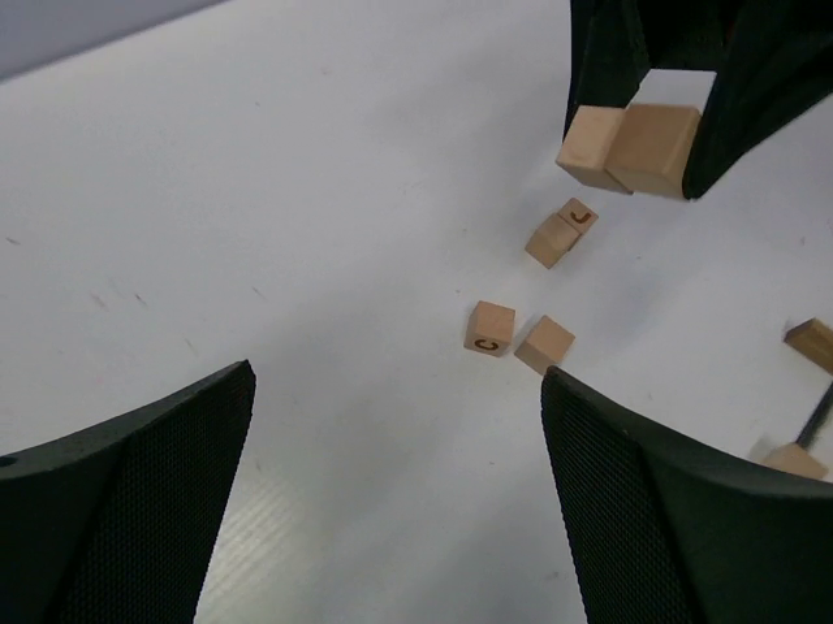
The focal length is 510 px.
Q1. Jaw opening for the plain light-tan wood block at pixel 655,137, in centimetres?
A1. 3.1 cm.

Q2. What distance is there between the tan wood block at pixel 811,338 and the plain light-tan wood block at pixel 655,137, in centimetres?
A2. 34.9 cm.

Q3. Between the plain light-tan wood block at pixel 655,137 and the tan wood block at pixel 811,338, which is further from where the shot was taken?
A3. The tan wood block.

